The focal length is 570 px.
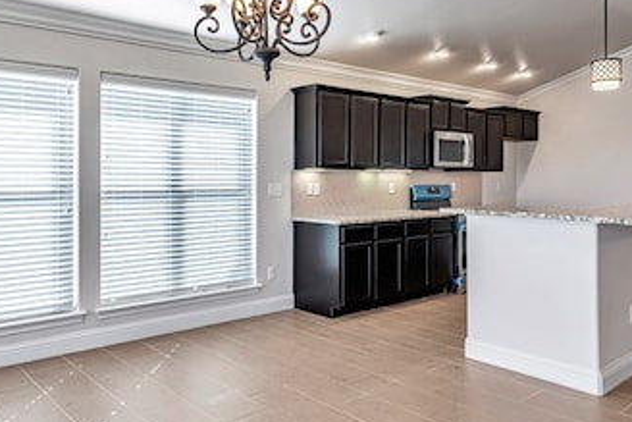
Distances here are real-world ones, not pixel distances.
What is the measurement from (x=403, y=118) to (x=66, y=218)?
364cm

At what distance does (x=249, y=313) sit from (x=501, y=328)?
214 cm

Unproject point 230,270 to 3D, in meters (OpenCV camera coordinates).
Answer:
(-0.78, 0.52, 5.09)

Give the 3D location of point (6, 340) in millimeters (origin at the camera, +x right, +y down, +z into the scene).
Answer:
(-2095, 871, 3727)

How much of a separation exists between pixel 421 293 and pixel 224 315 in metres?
2.19

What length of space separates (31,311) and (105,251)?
65 cm

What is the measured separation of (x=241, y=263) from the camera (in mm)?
5191

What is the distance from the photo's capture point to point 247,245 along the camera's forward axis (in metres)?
5.23

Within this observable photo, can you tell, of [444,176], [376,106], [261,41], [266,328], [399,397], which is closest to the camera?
[261,41]

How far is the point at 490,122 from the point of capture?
7405 mm

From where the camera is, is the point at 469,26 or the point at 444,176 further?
the point at 444,176

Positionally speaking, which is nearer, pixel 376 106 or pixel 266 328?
pixel 266 328

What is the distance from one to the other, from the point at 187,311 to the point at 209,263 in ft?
1.46

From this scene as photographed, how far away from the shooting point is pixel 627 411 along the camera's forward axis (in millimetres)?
3408

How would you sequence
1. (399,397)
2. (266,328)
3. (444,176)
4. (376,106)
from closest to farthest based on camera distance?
(399,397), (266,328), (376,106), (444,176)

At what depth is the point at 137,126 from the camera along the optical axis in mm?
4337

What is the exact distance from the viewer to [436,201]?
7.05 metres

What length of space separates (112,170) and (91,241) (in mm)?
558

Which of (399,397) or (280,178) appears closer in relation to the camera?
(399,397)

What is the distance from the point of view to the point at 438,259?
6.29 m

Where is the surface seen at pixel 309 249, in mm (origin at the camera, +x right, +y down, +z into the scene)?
(-87, 351, 5451)

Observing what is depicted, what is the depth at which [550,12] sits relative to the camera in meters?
5.46

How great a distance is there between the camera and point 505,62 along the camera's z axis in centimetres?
673
